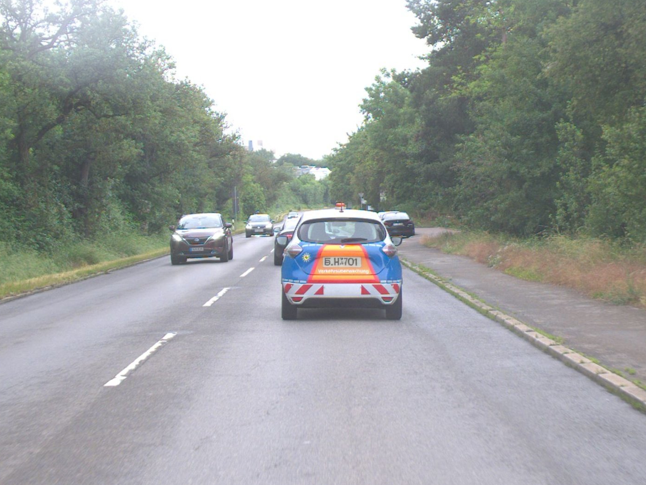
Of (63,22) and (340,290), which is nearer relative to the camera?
(340,290)

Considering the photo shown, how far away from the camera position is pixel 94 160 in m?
65.3

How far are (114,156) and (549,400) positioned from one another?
2192 inches

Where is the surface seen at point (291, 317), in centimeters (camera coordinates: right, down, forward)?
(-45, 107, 2305)

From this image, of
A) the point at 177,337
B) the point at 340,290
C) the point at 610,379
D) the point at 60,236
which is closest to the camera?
the point at 610,379

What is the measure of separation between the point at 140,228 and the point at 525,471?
69088 mm

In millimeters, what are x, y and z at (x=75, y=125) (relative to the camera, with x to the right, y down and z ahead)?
(-9424, -4411, 60466)

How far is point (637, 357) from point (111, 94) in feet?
122

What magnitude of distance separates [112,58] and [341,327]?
32018 millimetres

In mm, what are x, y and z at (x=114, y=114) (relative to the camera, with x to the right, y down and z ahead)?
(-7208, -4393, 54763)

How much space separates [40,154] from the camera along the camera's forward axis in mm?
53579

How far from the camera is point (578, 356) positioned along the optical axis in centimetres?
1592

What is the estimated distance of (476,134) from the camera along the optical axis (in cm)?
5793

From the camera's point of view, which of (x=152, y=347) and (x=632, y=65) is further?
(x=632, y=65)

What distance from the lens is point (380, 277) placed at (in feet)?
69.4

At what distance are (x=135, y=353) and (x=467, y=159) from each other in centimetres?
4229

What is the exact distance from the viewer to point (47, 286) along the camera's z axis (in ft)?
114

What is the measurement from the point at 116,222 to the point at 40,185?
12044mm

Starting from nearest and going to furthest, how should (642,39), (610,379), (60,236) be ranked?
(610,379)
(642,39)
(60,236)

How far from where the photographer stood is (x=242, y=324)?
825 inches

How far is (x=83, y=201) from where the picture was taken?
62804 mm

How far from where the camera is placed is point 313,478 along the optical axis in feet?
30.3

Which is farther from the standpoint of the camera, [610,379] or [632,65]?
[632,65]
